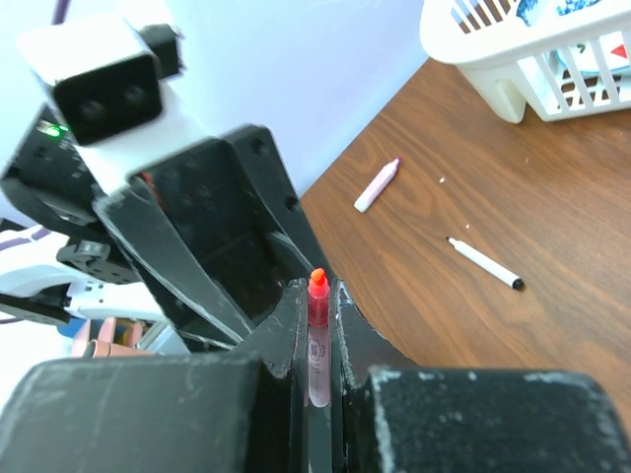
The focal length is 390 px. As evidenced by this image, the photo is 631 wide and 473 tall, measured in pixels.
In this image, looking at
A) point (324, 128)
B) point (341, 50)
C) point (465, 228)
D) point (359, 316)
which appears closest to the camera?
point (359, 316)

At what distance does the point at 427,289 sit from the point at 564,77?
1.000 feet

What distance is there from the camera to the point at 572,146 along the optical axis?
430 mm

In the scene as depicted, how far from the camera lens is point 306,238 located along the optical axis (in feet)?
0.60

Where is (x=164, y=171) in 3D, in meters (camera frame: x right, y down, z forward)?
(-0.071, -0.032, 0.172)

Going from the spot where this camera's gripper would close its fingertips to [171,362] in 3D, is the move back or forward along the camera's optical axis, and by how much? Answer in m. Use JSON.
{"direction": "back", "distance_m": 0.115}

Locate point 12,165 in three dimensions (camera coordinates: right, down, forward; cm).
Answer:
(-16.2, -4.0, 19.9)

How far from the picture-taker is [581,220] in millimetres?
392

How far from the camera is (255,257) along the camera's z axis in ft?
0.68

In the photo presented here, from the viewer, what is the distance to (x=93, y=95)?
0.15m

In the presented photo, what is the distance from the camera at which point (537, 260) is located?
0.41m

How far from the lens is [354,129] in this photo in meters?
0.72

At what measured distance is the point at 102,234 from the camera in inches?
10.64

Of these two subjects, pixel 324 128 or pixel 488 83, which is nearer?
pixel 488 83

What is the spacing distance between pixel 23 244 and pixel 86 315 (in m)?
0.13

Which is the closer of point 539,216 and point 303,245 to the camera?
point 303,245

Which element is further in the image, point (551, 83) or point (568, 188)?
point (568, 188)

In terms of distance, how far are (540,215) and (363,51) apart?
407mm

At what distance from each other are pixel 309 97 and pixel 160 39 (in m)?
0.54

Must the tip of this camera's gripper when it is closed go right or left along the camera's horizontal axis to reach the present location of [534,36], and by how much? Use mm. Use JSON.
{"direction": "right", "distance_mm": 181}

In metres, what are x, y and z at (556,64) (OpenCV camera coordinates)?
(0.276, -0.211, 0.454)

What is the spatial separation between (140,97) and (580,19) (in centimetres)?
33.2

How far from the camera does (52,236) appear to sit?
351 mm

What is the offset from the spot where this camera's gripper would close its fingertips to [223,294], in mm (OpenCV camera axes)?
(-41, 4, 15)

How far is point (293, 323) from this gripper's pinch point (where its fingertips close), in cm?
5.2

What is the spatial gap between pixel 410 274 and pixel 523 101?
250 millimetres

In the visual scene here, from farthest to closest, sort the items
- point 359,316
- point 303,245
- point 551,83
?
point 551,83
point 303,245
point 359,316
